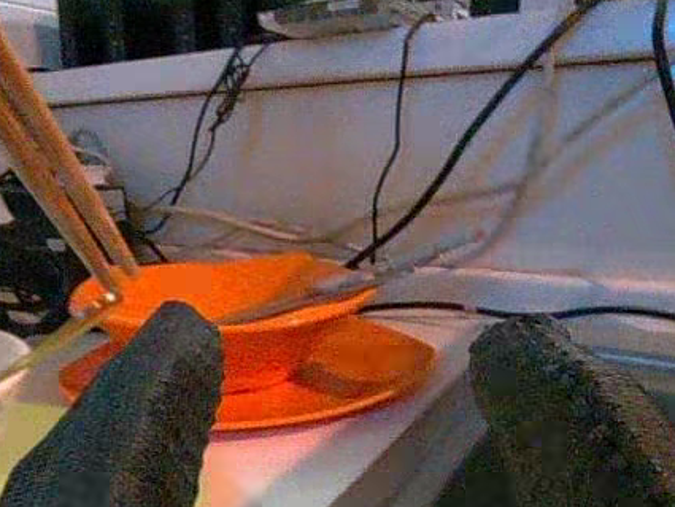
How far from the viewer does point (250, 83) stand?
58.7cm

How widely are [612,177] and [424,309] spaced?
0.561ft

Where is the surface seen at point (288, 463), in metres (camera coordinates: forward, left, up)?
(0.295, 0.023, -0.099)

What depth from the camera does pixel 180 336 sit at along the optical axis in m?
0.09

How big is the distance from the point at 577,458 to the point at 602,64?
433 millimetres

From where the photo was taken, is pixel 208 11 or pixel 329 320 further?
pixel 208 11

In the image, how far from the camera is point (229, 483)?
0.28 m

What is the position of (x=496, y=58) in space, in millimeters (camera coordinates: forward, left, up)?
(477, -116, 142)

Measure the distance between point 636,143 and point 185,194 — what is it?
1.385 feet

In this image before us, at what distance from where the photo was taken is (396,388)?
343 mm

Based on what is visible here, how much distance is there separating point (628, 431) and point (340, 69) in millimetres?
501

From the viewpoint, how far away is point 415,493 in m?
0.27

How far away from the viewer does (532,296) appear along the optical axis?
0.50m

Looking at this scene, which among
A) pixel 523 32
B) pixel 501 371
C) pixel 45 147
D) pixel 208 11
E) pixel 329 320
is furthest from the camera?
pixel 208 11

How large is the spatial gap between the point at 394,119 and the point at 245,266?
17.4 cm

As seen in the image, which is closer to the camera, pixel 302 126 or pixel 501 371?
pixel 501 371

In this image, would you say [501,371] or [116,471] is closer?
[116,471]

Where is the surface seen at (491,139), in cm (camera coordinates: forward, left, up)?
(48.4, -11.5, 8.5)

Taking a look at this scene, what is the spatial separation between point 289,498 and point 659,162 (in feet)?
1.11

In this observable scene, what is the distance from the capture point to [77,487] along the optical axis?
0.06 metres

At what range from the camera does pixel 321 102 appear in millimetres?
560

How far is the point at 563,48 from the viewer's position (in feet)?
1.48

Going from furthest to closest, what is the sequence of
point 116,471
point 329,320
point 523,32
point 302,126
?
point 302,126 → point 523,32 → point 329,320 → point 116,471
